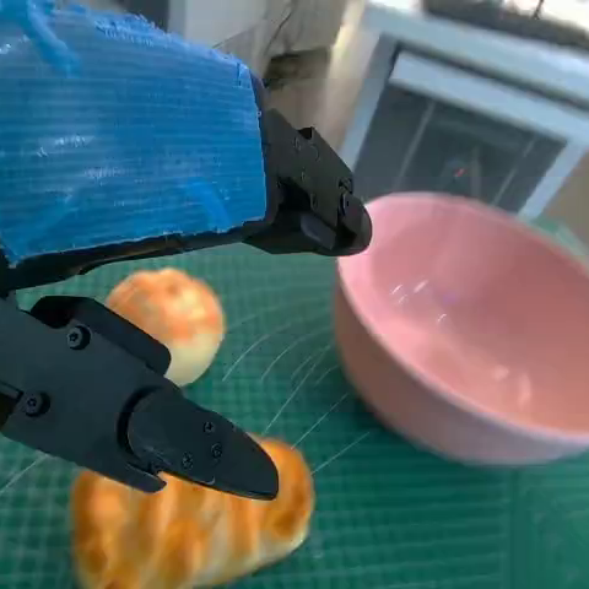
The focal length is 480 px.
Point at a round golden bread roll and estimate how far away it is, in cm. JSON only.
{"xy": [168, 303], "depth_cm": 28.6}
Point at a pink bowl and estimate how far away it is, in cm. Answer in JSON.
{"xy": [490, 349], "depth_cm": 36.3}
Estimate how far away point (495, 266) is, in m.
0.369
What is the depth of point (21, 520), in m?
0.230
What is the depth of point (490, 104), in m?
1.061
